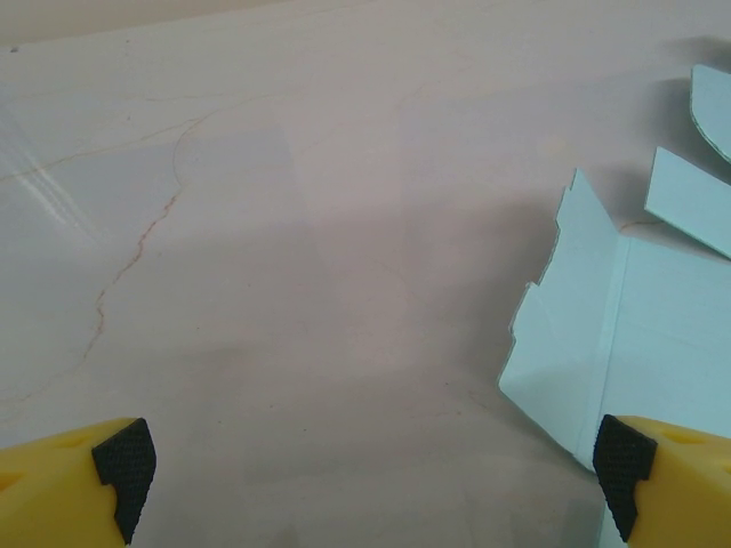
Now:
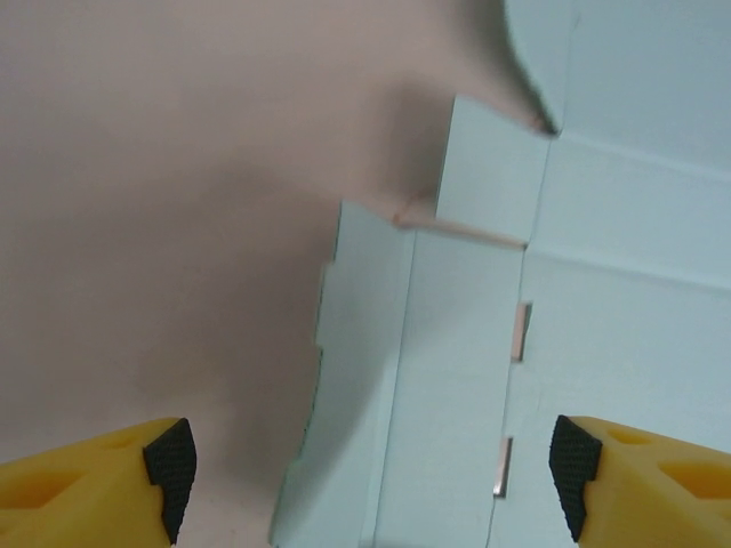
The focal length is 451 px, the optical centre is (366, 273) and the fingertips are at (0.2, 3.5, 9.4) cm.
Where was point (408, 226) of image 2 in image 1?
[624, 233]
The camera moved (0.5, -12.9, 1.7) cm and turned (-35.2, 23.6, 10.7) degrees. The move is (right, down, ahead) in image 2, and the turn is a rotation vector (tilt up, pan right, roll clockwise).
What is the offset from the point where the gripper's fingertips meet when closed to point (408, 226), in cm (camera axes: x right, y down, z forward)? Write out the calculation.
Match in image 1: (624, 233)
Lens distortion: small
With the camera's turn undone = (624, 233) rotated by (35.2, -23.6, -10.7) degrees = (410, -120)
Shift in y = -120 - 226 = -346 px
Pixels from centre = -120 - 273 = -393 px
Depth = (focal length * move down - pixels from centre * move ahead) / shift = (451 * (-12.9) - (-393) * 1.7) / (-346) = (-5817.9 - (-668.1)) / (-346) = -5149.8 / (-346) = 14.9 cm
Right of the camera = (x - centre x) * depth / focal length = (408 - 366) * 14.9 / 451 = 1.4 cm
Down from the camera = (y - centre y) * depth / focal length = (226 - 273) * 14.9 / 451 = -1.6 cm
From the fingertips = (right, down, depth) - fingertips = (1.4, -1.6, 14.9) - (0.2, 3.5, 9.4) = (1.2, -5.1, 5.5) cm
Would the fingertips close on that exact spot? no
